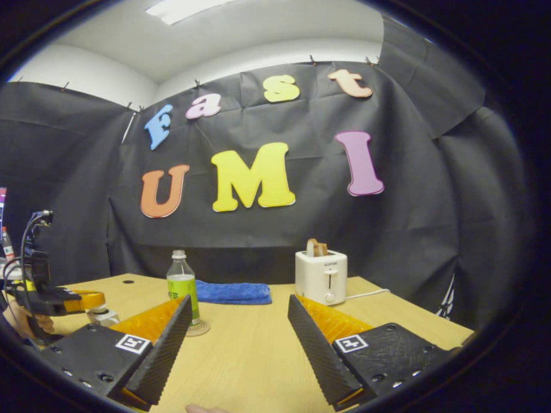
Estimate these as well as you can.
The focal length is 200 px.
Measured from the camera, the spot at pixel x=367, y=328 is 3.2 inches away.
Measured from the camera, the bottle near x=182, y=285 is 12.8 inches away.
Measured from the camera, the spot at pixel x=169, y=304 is 4.3 inches away.
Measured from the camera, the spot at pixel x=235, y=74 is 41.9 inches away.
